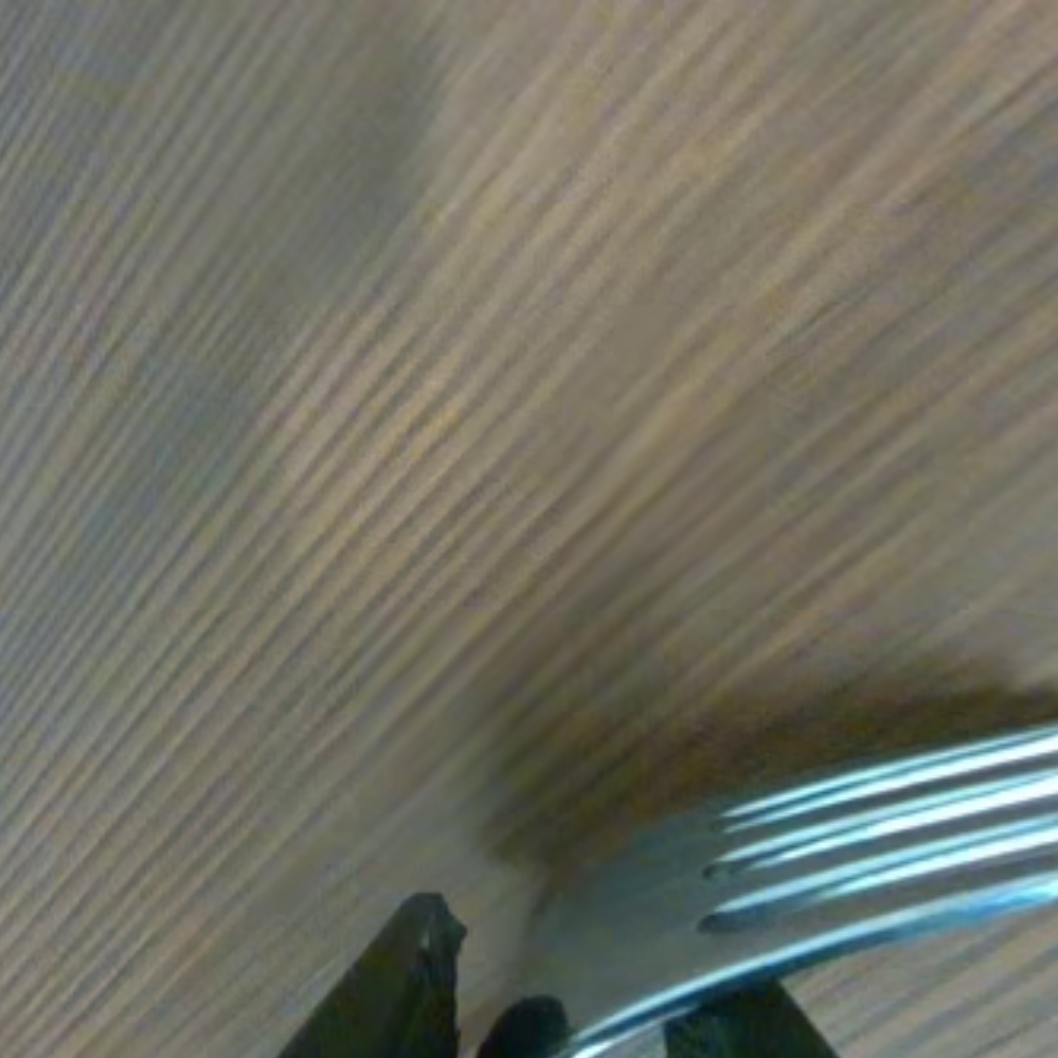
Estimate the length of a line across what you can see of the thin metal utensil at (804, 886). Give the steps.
Actual span ~ 1.5 cm
Edges: (769, 789), (830, 956)
Span in the image = sqrt((830 - 769)**2 + (956 - 789)**2) = 178 px
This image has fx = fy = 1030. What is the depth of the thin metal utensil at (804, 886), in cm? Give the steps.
Distance = focal length * actual span / span in the image = 1030 * 1.5 / 178 = 8.7 cm
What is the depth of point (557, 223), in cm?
9.2
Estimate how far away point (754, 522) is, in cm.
9.0
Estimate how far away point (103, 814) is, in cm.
12.1
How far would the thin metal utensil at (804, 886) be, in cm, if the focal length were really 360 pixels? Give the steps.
Distance = focal length * actual span / span in the image = 360 * 1.5 / 178 = 3.0 cm
